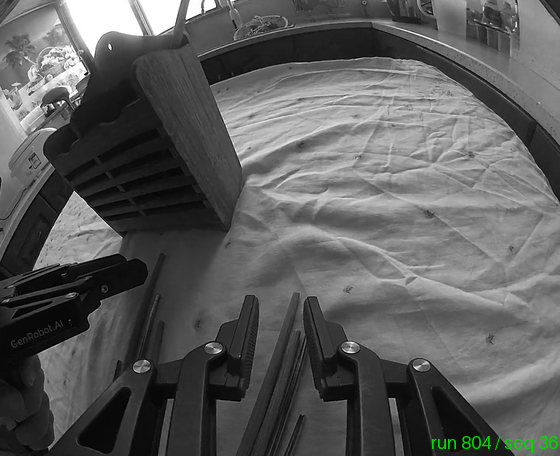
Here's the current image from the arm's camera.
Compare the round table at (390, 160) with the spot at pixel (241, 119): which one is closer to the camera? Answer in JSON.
{"result": "round table at (390, 160)"}

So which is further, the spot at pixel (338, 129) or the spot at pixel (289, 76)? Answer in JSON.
{"result": "spot at pixel (289, 76)"}

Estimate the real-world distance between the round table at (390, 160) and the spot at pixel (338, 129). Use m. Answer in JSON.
{"result_m": 0.071}

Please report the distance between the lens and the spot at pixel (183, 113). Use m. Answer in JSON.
{"result_m": 0.126}

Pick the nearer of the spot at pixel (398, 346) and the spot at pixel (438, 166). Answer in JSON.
{"result": "spot at pixel (398, 346)"}

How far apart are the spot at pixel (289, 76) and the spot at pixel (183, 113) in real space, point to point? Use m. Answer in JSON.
{"result_m": 0.298}

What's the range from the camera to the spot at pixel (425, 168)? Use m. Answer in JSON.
{"result_m": 0.170}

